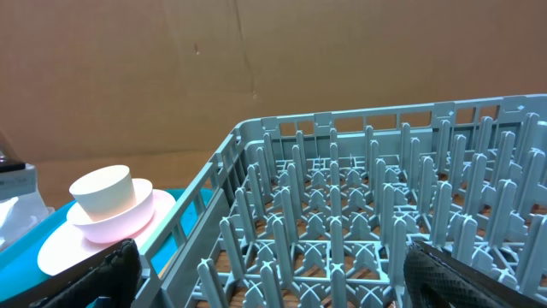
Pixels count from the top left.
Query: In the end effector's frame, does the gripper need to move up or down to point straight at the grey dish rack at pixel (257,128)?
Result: In the tool frame, pointing straight at the grey dish rack at pixel (257,128) requires the gripper to move down.
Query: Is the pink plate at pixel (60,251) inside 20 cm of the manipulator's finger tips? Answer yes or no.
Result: No
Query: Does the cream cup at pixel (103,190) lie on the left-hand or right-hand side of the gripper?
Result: Left, as far as I can tell.
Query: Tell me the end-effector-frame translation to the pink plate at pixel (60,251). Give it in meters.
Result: The TCP reaches the pink plate at pixel (60,251) after a tool-frame translation of 0.289 m left, 0.206 m down and 0.211 m forward.
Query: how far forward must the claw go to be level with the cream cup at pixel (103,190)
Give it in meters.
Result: Still 0.233 m.
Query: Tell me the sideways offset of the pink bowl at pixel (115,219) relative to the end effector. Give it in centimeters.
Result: 20.8 cm left or so.
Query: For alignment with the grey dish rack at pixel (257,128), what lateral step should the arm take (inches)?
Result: Roughly 1.1 in left for the grey dish rack at pixel (257,128).
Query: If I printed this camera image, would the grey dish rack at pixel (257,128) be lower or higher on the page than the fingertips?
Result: In the camera image, the grey dish rack at pixel (257,128) appears higher than the fingertips.
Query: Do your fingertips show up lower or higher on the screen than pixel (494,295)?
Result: The fingertips are higher in the camera image.
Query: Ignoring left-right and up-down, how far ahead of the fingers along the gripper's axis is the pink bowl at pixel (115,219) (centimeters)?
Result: 22.4 cm along the approach axis.
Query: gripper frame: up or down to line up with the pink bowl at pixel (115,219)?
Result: In gripper coordinates, pointing straight at the pink bowl at pixel (115,219) requires the gripper to move down.
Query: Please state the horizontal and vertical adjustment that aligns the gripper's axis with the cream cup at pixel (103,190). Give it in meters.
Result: The in-plane displacement from the gripper axis to the cream cup at pixel (103,190) amounts to 0.220 m left and 0.122 m down.
